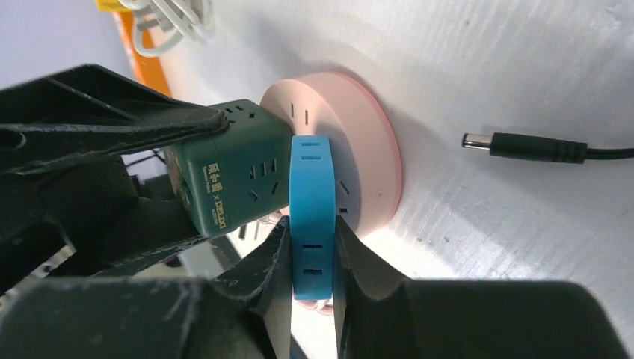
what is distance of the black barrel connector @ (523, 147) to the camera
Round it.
Roughly 10 cm.
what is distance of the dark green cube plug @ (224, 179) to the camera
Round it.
Roughly 16 cm.
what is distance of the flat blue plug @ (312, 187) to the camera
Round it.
Roughly 11 cm.
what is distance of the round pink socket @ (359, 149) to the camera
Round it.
Roughly 15 cm.
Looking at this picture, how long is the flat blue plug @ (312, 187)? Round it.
Around 7 cm long.
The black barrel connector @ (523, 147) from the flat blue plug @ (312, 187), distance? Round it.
It's about 7 cm.
